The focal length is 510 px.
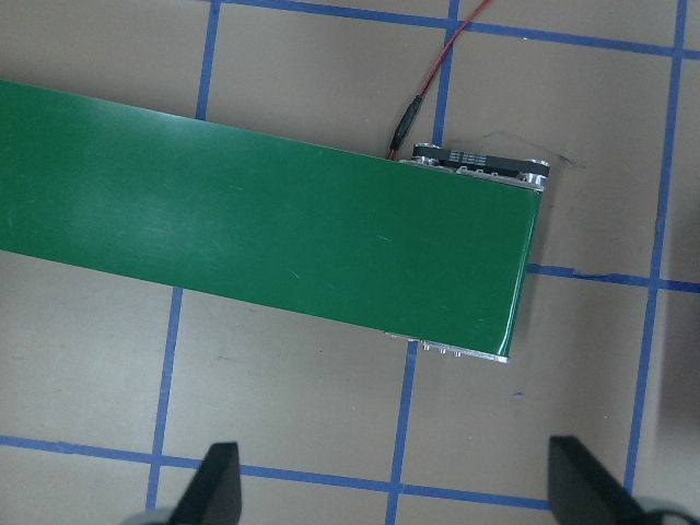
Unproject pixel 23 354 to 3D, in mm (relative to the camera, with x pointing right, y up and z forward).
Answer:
(-343, -99, 517)

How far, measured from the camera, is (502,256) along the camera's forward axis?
451 mm

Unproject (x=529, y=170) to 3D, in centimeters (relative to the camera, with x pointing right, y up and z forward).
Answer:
(15.6, 8.0, 45.4)

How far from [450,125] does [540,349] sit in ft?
0.82

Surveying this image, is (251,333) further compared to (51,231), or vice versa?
(251,333)

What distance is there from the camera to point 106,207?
0.45 meters

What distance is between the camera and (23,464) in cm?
51.8

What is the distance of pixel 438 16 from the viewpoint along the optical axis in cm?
52.1

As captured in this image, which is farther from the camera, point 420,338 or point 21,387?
point 21,387

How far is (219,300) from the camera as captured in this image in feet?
1.70

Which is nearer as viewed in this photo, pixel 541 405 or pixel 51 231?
pixel 51 231

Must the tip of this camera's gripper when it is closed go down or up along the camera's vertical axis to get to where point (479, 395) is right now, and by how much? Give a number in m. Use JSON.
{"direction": "down", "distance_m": 0.081}

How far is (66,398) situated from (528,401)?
47.7 centimetres

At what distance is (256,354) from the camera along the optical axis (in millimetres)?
519

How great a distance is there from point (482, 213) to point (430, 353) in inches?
6.26

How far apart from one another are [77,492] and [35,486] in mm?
44

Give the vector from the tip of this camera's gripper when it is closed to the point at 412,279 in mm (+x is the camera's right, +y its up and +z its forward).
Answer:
(39, 42, 291)

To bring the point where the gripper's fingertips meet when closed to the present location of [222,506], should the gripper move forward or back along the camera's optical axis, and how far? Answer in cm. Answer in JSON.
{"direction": "back", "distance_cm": 3.3}

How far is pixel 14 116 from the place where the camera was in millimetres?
449

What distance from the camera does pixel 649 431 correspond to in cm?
52.2

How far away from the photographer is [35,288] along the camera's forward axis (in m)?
0.52

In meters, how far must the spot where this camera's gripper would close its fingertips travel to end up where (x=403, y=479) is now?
0.40

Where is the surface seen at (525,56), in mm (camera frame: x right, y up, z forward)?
(174, 210, 521)

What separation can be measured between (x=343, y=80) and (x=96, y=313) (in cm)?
34.9

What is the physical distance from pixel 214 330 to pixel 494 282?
282mm
